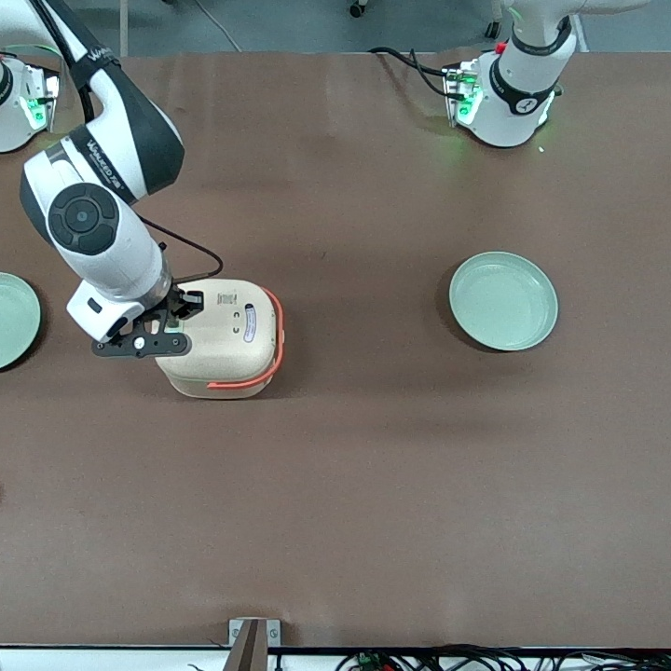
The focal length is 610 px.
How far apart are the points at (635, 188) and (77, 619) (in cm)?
131.6
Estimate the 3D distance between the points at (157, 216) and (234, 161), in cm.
19.4
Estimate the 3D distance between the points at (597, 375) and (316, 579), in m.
0.618
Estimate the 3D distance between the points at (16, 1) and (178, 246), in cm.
63.0
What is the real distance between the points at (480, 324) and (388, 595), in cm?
50.2
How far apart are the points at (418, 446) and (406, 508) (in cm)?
10.7
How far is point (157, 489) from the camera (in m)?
1.046
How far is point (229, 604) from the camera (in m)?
0.972
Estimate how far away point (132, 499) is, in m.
1.043
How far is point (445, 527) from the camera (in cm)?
101.2
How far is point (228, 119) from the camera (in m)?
1.299
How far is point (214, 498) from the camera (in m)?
1.035
